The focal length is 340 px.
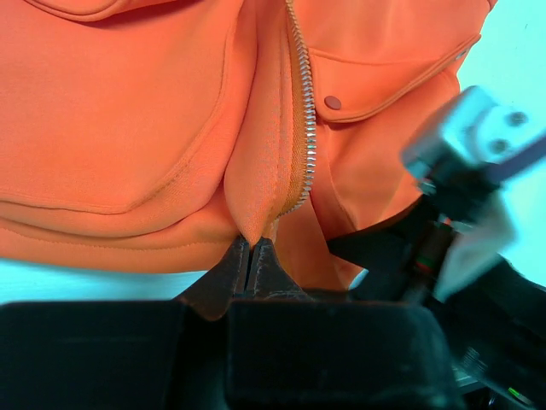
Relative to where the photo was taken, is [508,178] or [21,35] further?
[21,35]

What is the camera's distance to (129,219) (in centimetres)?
17.9

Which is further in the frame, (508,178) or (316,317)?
(508,178)

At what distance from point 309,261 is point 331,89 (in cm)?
14.2

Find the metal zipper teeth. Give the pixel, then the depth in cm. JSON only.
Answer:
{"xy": [310, 129], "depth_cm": 14.9}

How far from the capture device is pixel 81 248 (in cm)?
19.7

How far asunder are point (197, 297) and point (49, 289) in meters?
0.178

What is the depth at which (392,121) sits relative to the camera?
0.290m

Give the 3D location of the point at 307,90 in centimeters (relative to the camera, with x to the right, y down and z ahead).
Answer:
(1.9, -5.3, 15.2)

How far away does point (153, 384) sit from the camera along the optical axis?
0.034m

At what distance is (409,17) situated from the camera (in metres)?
0.320

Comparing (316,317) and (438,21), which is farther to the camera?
(438,21)

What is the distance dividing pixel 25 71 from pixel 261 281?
0.683 feet

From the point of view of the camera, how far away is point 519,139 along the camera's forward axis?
4.64 inches

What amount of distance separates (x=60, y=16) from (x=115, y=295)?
18.6cm

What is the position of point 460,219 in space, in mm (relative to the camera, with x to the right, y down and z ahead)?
(74, 5, 127)

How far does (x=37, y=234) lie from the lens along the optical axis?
193mm

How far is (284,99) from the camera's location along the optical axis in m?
0.149
